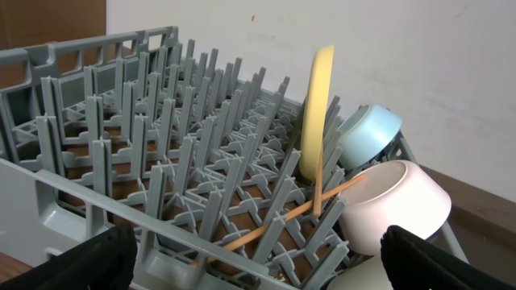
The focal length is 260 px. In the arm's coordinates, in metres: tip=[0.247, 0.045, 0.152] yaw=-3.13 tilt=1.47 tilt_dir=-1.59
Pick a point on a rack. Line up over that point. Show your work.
Rack: at (105, 161)
Going straight down, the gripper lands: below the picture
Error right in the picture ≈ -0.113 m
Error up in the picture ≈ 0.122 m
Picture right, in the arm's axes = (cos(yaw), sin(yaw)) = (cos(-3.13), sin(-3.13)) = (-1.000, -0.012)
Picture up, in the arm's axes = (-sin(yaw), cos(yaw)) = (0.012, -1.000)
Move = error right × picture right + error up × picture up = -0.113 × (-1.000, -0.012) + 0.122 × (0.012, -1.000) = (0.114, -0.121) m
Target = tip + move = (0.247, 0.045) + (0.114, -0.121) = (0.361, -0.076) m
Length of the move = √(0.114² + (-0.121)²) = 0.166 m
Lined up before the move (within 0.02 m)? 0.166 ≥ 0.02, so no
